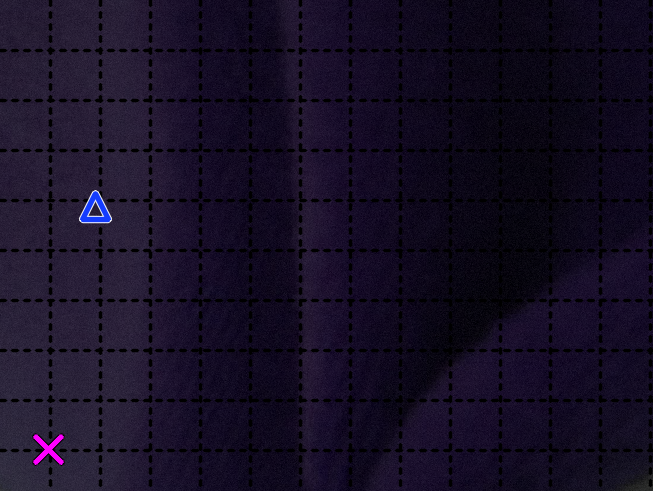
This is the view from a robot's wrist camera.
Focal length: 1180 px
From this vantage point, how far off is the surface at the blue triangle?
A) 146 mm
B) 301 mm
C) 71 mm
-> A) 146 mm
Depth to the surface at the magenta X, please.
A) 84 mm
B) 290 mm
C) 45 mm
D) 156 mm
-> D) 156 mm
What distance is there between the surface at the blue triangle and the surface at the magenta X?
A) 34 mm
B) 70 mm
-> A) 34 mm
